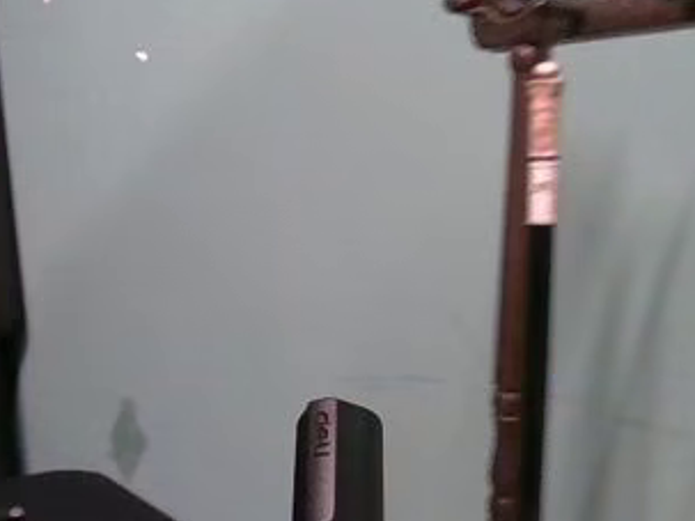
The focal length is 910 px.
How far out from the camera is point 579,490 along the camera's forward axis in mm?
436

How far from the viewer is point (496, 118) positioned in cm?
45.7

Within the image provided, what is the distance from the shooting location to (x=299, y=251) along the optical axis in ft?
1.871

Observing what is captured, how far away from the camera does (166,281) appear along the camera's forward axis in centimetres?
68.3

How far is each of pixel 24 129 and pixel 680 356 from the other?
654 mm

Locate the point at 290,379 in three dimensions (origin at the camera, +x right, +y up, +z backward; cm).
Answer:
(-3.8, -7.8, -58.1)

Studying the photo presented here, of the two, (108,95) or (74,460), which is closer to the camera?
(108,95)

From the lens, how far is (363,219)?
528 mm

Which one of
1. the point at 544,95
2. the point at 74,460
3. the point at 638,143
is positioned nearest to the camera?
the point at 544,95

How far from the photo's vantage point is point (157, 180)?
2.231 ft

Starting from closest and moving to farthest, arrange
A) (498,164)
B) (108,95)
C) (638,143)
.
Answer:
(638,143)
(498,164)
(108,95)

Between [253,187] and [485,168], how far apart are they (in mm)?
188

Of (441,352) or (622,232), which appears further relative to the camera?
(441,352)

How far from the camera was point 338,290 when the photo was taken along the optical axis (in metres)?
0.546

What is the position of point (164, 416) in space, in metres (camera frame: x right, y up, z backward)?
(-0.145, -0.123, -0.699)

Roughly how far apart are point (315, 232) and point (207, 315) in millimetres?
131

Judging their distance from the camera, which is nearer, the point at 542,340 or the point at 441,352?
the point at 542,340

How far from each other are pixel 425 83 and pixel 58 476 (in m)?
0.458

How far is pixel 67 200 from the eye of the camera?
78.9 centimetres

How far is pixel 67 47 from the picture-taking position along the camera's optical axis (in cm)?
76.7

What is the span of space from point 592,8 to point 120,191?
502 millimetres

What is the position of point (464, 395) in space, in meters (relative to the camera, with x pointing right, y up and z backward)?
(0.062, -0.072, -0.481)
